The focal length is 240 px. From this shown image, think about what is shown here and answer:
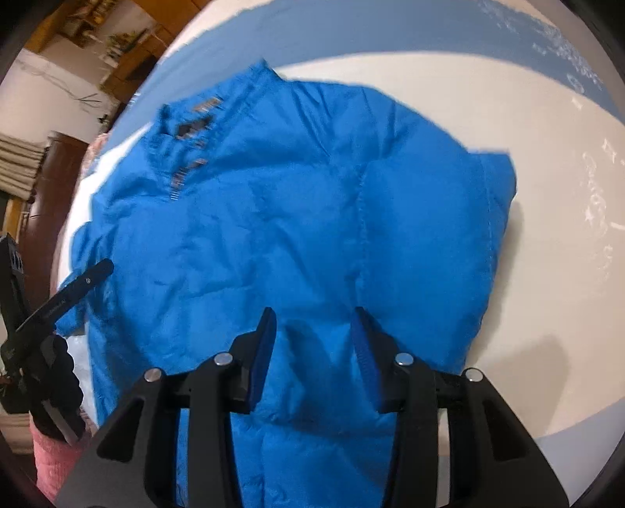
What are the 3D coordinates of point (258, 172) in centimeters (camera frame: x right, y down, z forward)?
(-4.1, -6.4, 16.9)

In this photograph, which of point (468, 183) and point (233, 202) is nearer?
point (468, 183)

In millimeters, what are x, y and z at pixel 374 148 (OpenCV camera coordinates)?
(39, -69, 138)

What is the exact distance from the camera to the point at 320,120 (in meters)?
0.15

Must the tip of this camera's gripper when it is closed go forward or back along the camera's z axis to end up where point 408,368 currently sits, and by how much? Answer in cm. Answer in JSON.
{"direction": "back", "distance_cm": 6.0}

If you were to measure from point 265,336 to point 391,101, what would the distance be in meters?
0.17

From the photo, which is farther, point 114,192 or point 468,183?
point 114,192

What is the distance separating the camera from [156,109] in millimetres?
272

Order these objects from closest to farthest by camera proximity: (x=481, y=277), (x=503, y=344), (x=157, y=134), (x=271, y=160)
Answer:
(x=481, y=277) < (x=503, y=344) < (x=271, y=160) < (x=157, y=134)

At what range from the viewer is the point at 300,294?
0.13 m

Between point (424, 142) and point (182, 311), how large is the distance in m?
0.20

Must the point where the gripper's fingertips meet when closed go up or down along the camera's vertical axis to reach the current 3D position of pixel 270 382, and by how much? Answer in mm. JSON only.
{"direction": "down", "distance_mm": 39}

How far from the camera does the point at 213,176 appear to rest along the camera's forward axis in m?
0.19

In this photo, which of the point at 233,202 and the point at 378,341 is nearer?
the point at 378,341

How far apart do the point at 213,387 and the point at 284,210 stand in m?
0.11

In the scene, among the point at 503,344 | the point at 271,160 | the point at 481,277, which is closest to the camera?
the point at 481,277

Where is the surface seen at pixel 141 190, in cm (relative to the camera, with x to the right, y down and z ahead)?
(-20.5, -8.0, 22.4)

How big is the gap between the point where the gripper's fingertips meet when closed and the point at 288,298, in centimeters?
2.1

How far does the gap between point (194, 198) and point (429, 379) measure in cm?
21.1

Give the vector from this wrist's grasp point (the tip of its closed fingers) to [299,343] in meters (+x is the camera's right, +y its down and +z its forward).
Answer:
(-0.009, 0.012, 0.000)

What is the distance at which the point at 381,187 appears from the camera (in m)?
0.12

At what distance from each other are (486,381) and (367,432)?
83 mm

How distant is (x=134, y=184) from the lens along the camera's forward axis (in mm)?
226

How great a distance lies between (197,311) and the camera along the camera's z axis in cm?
15.3

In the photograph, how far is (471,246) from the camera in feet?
0.29

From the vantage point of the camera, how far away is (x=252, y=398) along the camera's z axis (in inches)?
2.55

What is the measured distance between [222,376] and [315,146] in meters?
0.15
